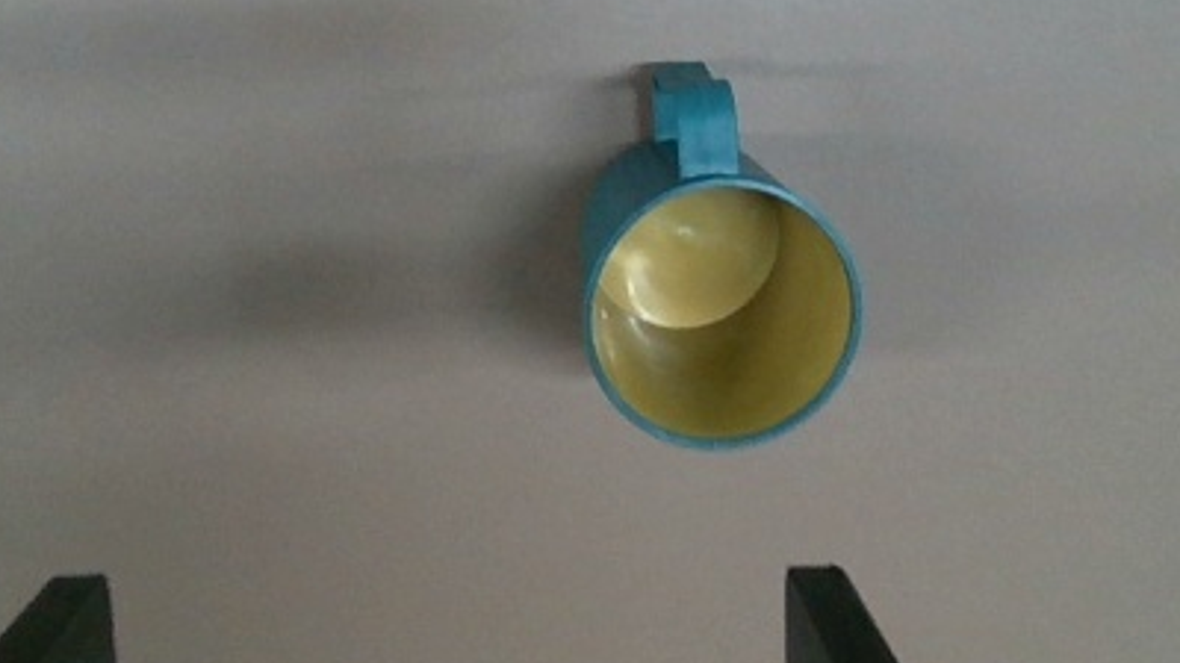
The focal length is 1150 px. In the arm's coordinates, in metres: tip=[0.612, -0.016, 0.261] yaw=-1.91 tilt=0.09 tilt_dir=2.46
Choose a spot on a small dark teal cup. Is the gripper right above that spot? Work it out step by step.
Small dark teal cup: pixel (718, 275)
Where the gripper would land: (516, 189)
Gap right in the picture ≈ 0.074 m
Gap up in the picture ≈ -0.032 m
Picture right, in the arm's axes = (cos(yaw), sin(yaw)) = (cos(-1.91), sin(-1.91)) = (-0.333, -0.943)
Picture up, in the arm's axes = (-sin(yaw), cos(yaw)) = (0.943, -0.333)
Move = gap right · picture right + gap up · picture up = 0.074 · (-0.333, -0.943) + (-0.032) · (0.943, -0.333) = (-0.055, -0.059) m
Target = tip + move = (0.612, -0.016) + (-0.055, -0.059) = (0.557, -0.075) m
Length of the move = √((-0.055)² + (-0.059)²) = 0.081 m
Lined up (within 0.02 m)? 0.081 ≥ 0.02, so no
